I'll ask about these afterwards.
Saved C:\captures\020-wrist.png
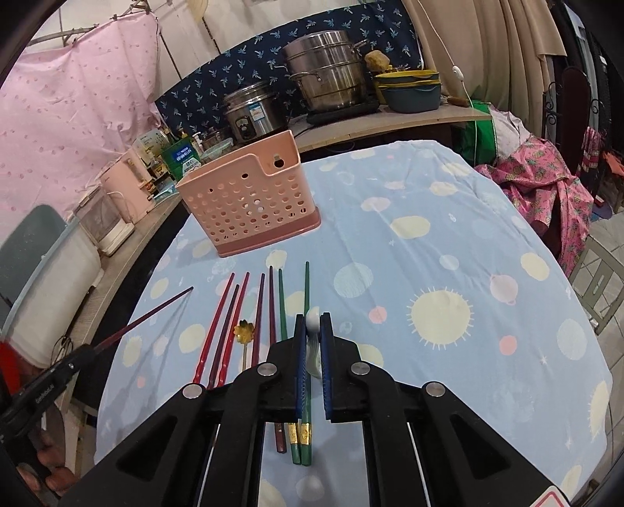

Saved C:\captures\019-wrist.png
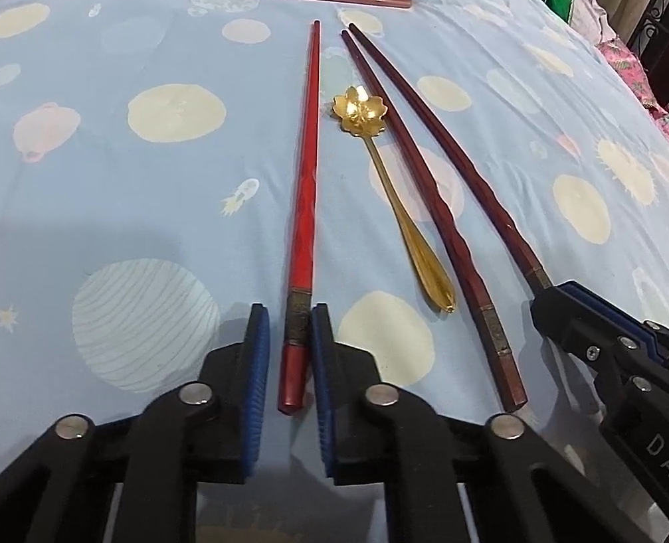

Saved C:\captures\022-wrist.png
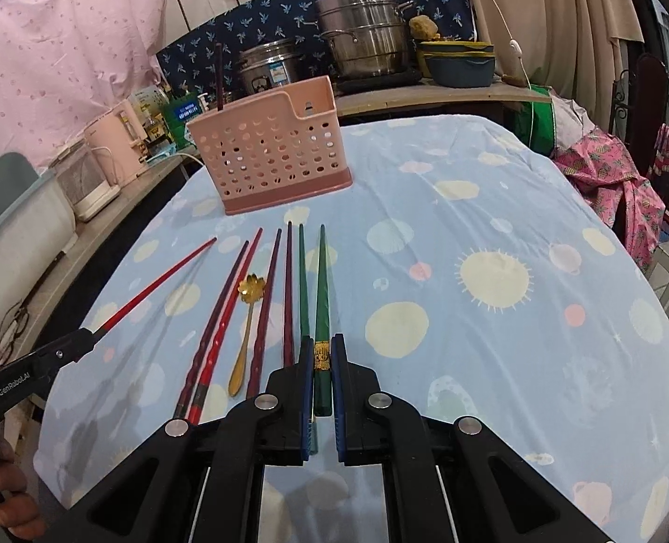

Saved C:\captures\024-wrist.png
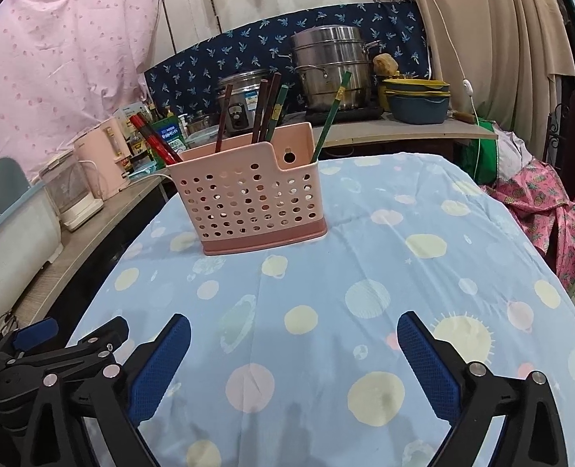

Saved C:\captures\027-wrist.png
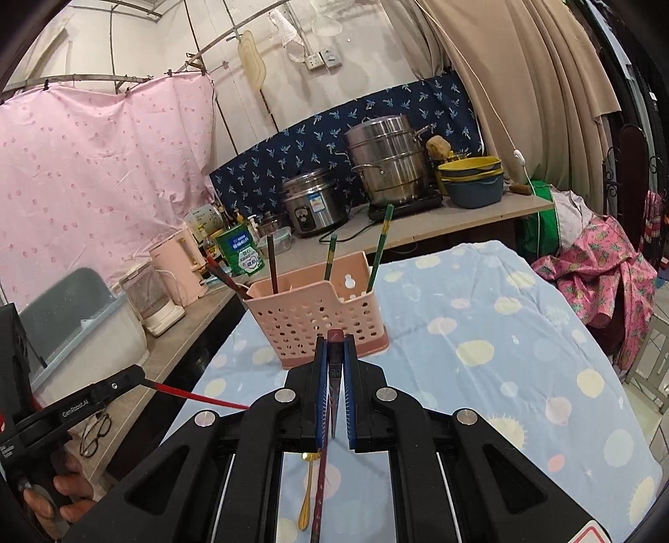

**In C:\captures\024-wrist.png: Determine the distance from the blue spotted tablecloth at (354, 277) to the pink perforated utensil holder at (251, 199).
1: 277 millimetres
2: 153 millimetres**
2

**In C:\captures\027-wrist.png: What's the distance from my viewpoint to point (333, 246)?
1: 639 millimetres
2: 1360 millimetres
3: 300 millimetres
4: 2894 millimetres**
3

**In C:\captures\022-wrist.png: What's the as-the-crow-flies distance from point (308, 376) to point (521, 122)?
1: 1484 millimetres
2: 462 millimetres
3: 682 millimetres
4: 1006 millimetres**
4

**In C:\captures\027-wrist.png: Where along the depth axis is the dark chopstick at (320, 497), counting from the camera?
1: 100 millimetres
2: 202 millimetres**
2

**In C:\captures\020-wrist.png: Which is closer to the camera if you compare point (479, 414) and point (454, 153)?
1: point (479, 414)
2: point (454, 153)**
1

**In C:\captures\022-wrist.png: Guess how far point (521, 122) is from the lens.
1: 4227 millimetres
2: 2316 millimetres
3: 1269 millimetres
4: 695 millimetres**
4

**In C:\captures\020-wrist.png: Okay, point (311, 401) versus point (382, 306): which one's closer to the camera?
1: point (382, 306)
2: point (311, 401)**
2

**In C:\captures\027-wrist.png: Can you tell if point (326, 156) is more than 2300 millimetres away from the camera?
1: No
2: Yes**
1

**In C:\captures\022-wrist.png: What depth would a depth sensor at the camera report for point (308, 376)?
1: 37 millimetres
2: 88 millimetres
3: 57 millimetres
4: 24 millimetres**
2

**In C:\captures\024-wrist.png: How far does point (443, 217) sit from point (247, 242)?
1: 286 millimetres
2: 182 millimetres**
1

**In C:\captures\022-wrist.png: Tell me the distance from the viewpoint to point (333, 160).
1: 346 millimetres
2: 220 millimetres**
1

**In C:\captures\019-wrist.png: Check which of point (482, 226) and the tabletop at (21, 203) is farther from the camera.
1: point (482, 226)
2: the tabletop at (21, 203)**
1

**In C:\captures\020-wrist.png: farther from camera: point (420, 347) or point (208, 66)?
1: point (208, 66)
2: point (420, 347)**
1

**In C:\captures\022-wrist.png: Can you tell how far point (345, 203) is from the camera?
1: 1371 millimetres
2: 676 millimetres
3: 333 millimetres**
3

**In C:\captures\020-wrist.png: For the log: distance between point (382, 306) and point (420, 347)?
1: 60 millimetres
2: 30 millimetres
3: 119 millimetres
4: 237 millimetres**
1

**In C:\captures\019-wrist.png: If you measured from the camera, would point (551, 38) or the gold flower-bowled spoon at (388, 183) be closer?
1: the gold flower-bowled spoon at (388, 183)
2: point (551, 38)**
1

